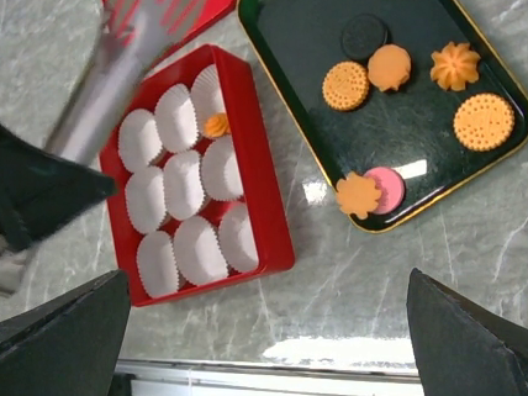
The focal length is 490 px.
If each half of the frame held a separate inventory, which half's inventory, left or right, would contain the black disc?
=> right
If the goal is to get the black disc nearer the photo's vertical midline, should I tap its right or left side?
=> right
